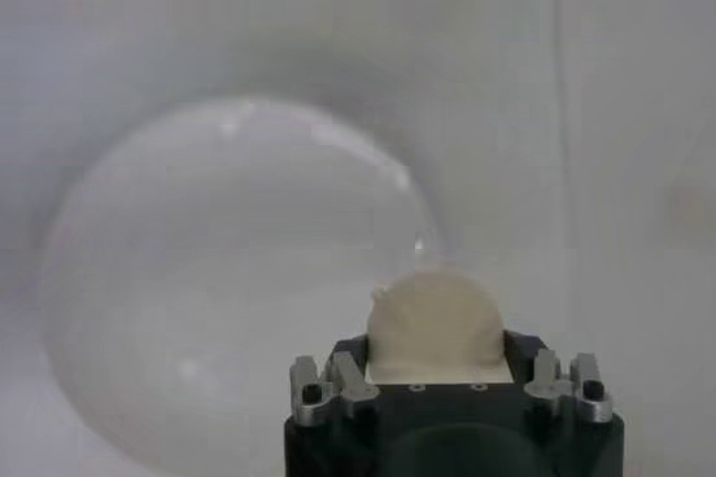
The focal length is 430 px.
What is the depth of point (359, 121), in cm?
39.2
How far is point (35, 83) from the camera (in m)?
0.301
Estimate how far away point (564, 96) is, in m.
0.491
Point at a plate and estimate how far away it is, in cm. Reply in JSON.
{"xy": [195, 261], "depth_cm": 33.9}
